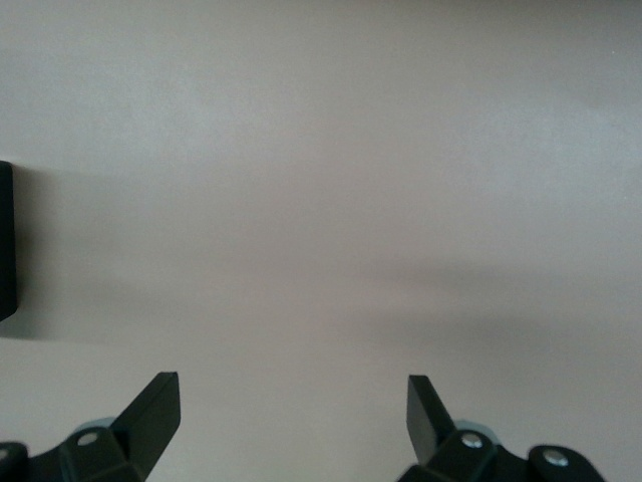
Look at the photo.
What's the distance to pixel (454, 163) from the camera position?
About 20.8 in.
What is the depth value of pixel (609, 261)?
Estimated at 21.6 in.
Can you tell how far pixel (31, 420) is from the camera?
About 23.6 in.
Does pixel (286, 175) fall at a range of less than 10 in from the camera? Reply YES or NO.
NO
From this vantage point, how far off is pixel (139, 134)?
Roughly 20.7 in from the viewpoint.
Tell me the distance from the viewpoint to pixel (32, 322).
Roughly 22.5 in from the viewpoint.
